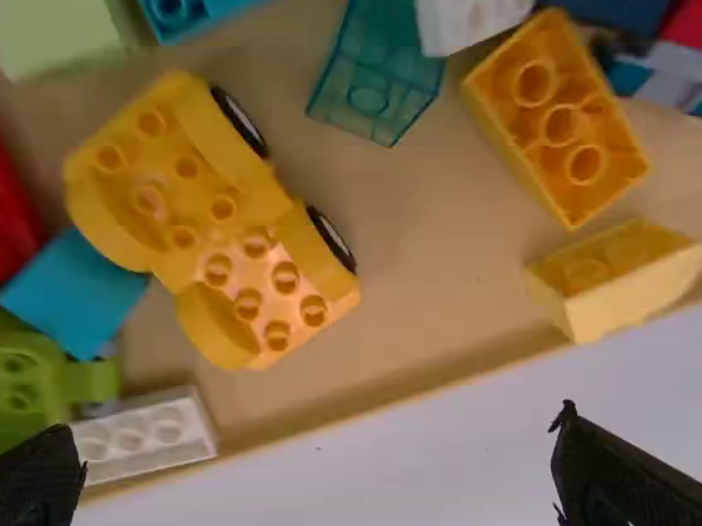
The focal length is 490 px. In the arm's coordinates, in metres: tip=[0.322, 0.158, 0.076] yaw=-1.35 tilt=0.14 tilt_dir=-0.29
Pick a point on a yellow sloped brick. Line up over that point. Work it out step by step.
Yellow sloped brick: pixel (615, 277)
Where the gripper would land: (299, 298)
Gap right in the image ≈ 0.107 m
Gap up in the image ≈ 0.008 m
Image right, in the arm's axes = (cos(yaw), sin(yaw)) = (cos(-1.35), sin(-1.35)) = (0.219, -0.976)
Image up, in the arm's axes = (-sin(yaw), cos(yaw)) = (0.976, 0.219)
Move = gap right × image right + gap up × image up = 0.107 × (0.219, -0.976) + 0.008 × (0.976, 0.219) = (0.031, -0.103) m
Goal = tip + move = (0.322, 0.158) + (0.031, -0.103) = (0.353, 0.055) m
Length of the move = √(0.031² + (-0.103)²) = 0.108 m
Lined up before moving (within 0.02 m)? 0.108 ≥ 0.02, so no
